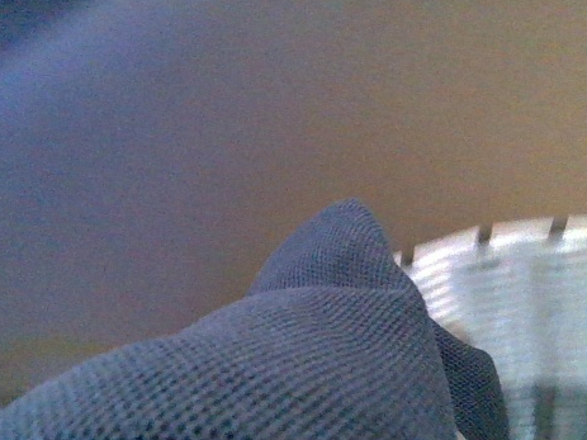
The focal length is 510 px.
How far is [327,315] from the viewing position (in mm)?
72

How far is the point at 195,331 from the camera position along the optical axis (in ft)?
0.218

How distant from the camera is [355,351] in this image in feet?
0.212

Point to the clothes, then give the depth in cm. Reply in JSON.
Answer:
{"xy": [288, 414], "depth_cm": 5.3}

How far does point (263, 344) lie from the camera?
6.3cm

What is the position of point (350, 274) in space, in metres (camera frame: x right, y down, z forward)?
(0.012, 0.012, 0.107)

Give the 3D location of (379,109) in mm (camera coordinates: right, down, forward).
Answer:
(59, -74, 346)

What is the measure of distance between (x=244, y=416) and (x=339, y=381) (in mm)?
12

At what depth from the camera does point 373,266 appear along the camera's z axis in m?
0.109

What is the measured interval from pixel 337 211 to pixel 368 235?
0.013m

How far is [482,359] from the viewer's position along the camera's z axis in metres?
0.132

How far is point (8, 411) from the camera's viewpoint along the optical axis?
58 millimetres

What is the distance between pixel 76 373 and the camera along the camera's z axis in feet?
0.198
